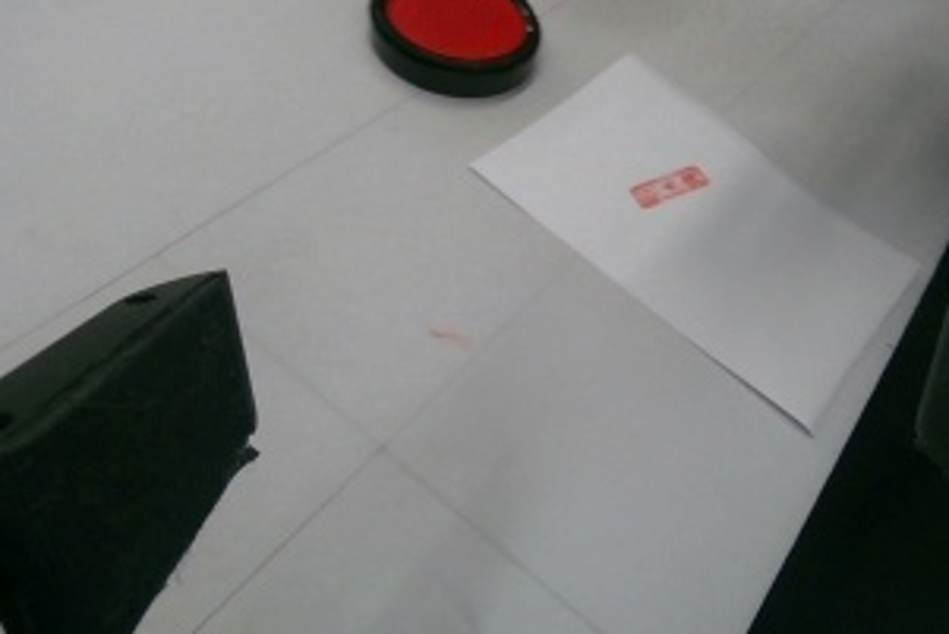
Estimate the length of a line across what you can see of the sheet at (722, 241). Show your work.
Actual size ≈ 14.8 cm
Edges: (552, 114), (862, 346)
Size in the image = √((862 − 552)² + (346 − 114)²) = 387 px
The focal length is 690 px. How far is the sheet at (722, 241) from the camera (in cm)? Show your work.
Distance = focal length × actual size ÷ size in the image = 690 × 14.8 ÷ 387 = 26.4 cm
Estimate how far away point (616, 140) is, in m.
0.27
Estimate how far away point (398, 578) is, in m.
0.17
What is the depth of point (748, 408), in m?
0.22
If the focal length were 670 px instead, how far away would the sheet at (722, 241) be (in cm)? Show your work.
Distance = focal length × actual size ÷ size in the image = 670 × 14.8 ÷ 387 = 25.6 cm
